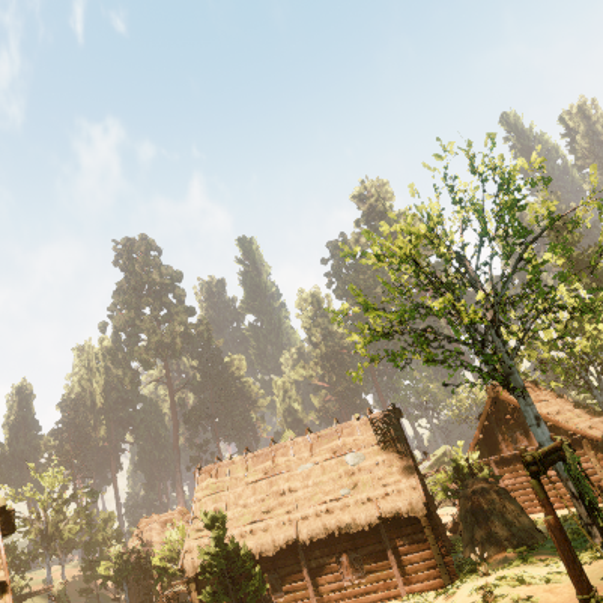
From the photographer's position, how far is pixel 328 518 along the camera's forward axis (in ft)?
77.8

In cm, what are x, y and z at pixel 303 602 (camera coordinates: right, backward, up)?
(-19, -2314, -1371)

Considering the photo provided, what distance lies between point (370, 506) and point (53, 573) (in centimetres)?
5947

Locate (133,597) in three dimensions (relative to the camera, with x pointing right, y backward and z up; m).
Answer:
(-14.40, -40.24, -24.56)

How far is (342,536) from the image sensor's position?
2352cm

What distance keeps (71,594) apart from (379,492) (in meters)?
54.8

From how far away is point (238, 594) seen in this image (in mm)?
21517

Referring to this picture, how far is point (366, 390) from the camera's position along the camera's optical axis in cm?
8209

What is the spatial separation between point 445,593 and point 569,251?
50.3 ft

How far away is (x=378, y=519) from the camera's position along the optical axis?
22803mm

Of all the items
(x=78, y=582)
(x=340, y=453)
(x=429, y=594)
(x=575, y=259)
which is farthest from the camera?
(x=78, y=582)

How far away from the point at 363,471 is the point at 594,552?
10090mm

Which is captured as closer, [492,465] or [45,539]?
[492,465]

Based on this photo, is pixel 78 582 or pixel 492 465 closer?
pixel 492 465

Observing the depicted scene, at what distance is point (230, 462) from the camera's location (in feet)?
95.2

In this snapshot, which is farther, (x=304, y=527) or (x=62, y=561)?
(x=62, y=561)

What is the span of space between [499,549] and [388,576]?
4855 mm

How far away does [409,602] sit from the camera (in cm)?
2142

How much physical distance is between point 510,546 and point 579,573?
12.6m

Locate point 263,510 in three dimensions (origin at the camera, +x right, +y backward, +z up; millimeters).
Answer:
(-2192, -25402, -10659)

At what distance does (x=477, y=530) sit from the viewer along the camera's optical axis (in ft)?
75.4

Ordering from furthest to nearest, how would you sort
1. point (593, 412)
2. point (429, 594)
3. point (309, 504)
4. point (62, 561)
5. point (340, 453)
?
point (62, 561) → point (593, 412) → point (340, 453) → point (309, 504) → point (429, 594)

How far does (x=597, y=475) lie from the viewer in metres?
31.4
